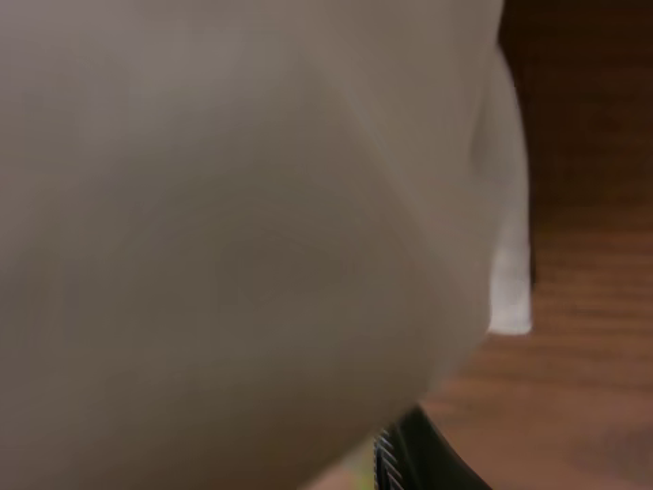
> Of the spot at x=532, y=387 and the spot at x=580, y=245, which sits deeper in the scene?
The spot at x=532, y=387
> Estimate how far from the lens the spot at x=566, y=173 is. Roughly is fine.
0.08 metres
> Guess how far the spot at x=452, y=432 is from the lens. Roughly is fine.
0.14 metres
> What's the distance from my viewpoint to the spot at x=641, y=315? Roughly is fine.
0.10 metres
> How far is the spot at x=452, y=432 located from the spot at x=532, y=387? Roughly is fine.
0.03 metres
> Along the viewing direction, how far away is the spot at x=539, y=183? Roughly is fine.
0.08 metres
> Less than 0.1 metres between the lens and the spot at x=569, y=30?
Yep
